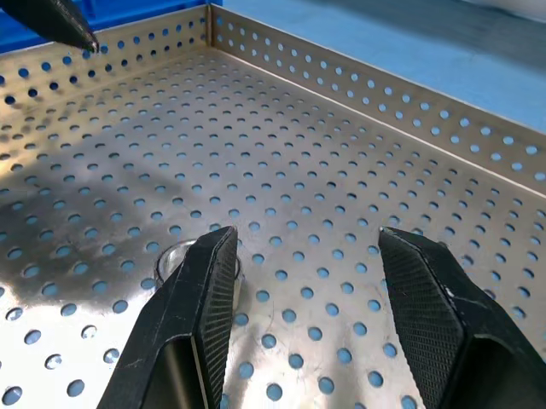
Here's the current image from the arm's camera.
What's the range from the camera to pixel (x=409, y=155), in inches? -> Approx. 9.5 inches
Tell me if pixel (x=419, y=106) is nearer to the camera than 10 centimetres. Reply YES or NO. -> NO
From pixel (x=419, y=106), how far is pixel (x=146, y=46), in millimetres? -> Approx. 228 millimetres
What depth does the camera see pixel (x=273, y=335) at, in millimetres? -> Approx. 144 millimetres
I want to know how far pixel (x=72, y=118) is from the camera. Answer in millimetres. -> Approx. 230 millimetres
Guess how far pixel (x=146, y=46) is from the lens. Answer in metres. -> Approx. 0.278 metres
